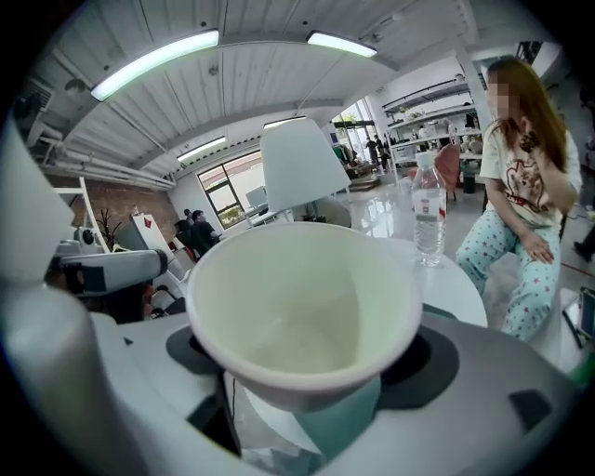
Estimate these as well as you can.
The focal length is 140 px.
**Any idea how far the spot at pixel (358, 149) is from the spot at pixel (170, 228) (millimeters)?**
About 6919 mm apart.

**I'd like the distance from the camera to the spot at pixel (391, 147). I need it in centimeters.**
Somewhere near 244.2 cm.

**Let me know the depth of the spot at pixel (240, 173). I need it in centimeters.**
Looks like 425.9 cm.

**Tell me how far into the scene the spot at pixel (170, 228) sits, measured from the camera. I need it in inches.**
The spot at pixel (170, 228) sits about 115.3 in away.

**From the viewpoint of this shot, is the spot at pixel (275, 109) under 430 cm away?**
yes

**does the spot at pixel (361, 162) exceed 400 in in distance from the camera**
no

